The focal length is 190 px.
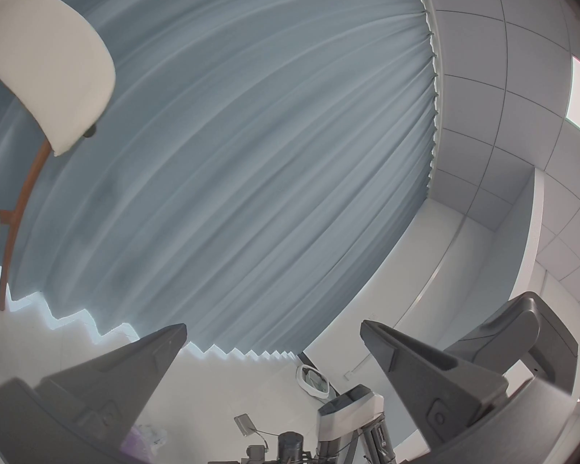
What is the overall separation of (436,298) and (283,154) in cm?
220.0

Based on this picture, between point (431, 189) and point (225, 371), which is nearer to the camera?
point (225, 371)

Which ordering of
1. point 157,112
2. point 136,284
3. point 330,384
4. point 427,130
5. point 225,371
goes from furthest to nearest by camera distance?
1. point 330,384
2. point 427,130
3. point 225,371
4. point 136,284
5. point 157,112

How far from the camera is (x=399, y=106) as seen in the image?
936 mm

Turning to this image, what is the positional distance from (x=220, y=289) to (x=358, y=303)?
5.909ft

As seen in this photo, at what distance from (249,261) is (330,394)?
1795mm

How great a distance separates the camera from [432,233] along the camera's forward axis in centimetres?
204.1

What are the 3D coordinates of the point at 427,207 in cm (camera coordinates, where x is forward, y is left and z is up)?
(220.7, -182.5, 31.7)

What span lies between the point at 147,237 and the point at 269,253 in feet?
1.681

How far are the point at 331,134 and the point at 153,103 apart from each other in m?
0.685

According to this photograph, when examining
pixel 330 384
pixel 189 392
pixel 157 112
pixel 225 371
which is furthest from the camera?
pixel 330 384

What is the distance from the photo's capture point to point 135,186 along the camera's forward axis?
377 millimetres

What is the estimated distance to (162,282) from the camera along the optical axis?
2.141 ft

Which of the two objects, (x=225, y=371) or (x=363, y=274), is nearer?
(x=225, y=371)

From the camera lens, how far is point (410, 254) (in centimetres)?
206.0

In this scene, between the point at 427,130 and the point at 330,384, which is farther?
the point at 330,384

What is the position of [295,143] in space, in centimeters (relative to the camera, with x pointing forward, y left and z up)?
(71.1, -2.7, 35.0)

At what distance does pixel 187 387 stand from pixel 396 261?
2317 mm

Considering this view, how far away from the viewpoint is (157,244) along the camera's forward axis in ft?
1.726

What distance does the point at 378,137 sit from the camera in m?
0.941

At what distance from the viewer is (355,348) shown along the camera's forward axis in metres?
1.874

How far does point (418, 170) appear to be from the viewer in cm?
158.7

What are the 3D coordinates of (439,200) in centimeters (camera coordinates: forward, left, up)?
(214.7, -199.4, 41.3)
